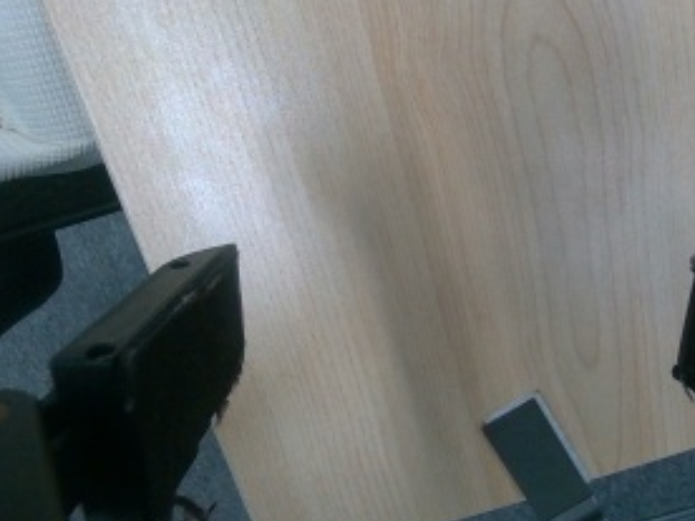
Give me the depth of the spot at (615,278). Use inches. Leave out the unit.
6.5
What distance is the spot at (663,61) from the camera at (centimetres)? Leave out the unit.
14.8
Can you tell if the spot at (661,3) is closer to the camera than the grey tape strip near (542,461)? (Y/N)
Y
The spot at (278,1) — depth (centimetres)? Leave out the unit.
14.7
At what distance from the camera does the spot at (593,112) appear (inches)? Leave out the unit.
6.0
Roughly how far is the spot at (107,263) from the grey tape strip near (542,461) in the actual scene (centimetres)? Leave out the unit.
78.6
